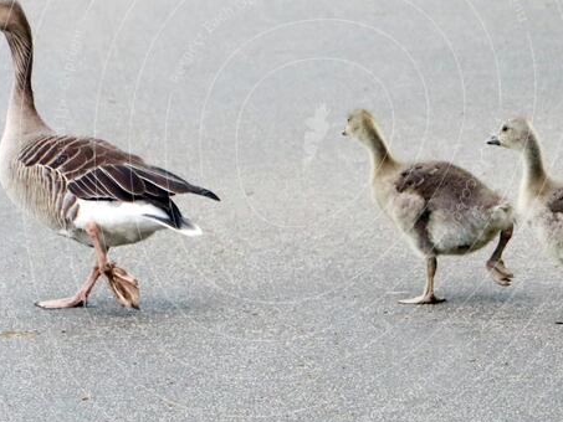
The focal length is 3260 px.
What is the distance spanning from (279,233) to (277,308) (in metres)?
2.27

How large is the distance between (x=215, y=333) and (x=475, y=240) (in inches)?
54.0

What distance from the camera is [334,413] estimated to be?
12728 millimetres

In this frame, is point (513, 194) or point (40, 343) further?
point (513, 194)

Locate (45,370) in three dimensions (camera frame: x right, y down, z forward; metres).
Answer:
(-0.99, 0.67, 13.69)

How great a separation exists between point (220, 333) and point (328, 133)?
22.0 ft

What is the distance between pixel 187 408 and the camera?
12.9 m

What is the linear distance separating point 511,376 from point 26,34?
4540 mm

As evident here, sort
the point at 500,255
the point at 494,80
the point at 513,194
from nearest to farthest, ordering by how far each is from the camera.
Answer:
the point at 500,255, the point at 513,194, the point at 494,80

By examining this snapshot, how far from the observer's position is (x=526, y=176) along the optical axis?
48.7ft

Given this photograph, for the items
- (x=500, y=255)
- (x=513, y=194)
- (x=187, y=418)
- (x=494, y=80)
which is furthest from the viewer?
(x=494, y=80)

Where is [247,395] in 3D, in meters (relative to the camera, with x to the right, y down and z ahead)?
(-0.14, 0.74, 13.14)

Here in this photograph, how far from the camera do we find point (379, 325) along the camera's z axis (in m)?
14.6

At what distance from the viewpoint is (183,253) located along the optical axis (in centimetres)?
1692

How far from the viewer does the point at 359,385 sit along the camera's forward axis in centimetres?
1330

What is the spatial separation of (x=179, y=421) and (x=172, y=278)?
140 inches

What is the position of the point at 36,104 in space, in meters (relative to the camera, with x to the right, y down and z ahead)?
(-1.70, -0.74, 22.68)

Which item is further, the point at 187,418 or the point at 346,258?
the point at 346,258

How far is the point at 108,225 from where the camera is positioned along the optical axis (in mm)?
14893

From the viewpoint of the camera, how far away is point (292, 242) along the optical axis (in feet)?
56.2

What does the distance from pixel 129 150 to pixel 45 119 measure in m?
1.71

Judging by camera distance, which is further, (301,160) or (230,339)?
(301,160)

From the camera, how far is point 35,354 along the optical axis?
14.1 metres
